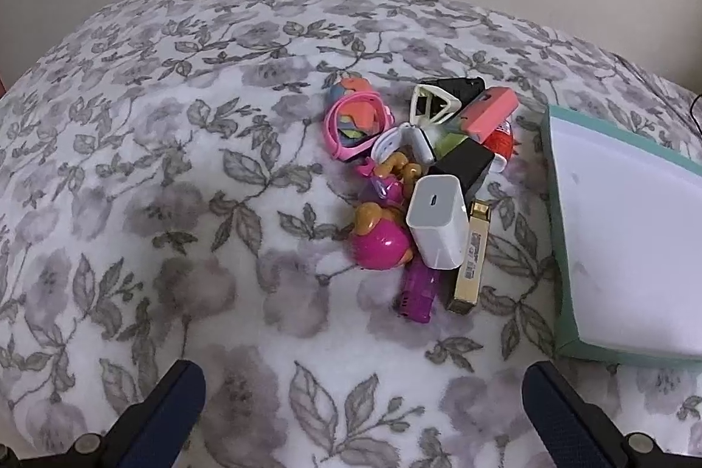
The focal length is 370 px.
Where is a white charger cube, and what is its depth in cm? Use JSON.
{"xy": [437, 221], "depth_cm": 20.3}
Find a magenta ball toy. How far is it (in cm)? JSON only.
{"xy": [382, 248], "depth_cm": 22.4}
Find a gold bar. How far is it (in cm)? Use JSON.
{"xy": [469, 265], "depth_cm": 23.1}
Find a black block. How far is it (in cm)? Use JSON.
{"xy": [461, 164], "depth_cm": 24.8}
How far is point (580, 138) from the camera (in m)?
0.320
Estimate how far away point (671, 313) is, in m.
0.233
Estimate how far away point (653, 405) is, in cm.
19.9
